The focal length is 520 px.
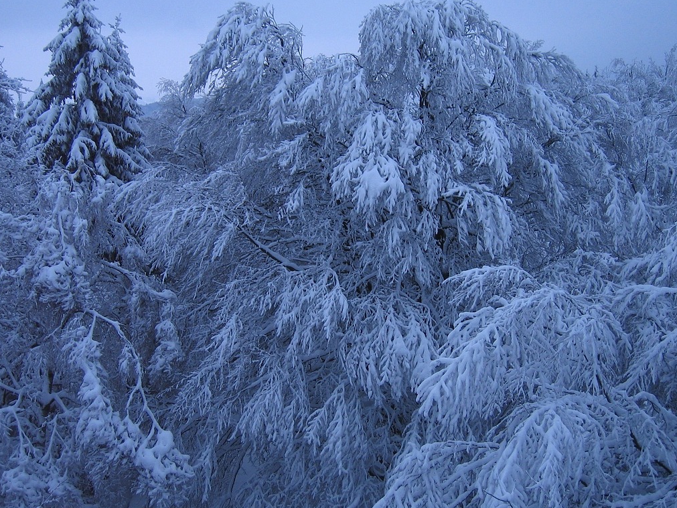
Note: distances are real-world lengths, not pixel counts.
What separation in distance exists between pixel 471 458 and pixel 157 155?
10.2 m

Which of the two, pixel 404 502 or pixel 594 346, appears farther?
pixel 404 502

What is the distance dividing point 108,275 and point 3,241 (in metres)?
1.64

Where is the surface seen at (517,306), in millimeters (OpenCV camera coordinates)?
(1267, 371, 3608)

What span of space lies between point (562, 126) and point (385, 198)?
2497 millimetres

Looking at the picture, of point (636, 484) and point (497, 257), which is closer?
point (636, 484)

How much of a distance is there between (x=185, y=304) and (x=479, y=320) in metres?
4.61

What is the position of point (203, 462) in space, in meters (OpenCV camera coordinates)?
(-1.54, 2.40, 6.17)

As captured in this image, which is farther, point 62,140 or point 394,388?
point 62,140

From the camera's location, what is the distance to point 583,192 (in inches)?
268

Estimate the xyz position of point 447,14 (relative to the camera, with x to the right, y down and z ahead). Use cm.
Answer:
(128, -280, 587)

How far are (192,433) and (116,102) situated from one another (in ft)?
29.4

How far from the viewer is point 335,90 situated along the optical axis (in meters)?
5.81

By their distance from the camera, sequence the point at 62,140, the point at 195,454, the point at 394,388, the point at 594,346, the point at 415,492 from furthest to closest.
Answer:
the point at 62,140, the point at 195,454, the point at 394,388, the point at 415,492, the point at 594,346

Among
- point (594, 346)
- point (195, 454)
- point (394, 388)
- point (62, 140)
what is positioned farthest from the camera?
point (62, 140)

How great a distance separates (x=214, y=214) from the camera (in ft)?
20.4

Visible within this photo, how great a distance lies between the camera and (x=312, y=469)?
6.51 m

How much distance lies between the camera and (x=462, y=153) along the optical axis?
19.4 feet

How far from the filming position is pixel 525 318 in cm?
370

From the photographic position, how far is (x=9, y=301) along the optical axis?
539cm

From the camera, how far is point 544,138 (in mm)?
6597

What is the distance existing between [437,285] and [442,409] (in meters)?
3.05

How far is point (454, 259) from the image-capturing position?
21.4ft
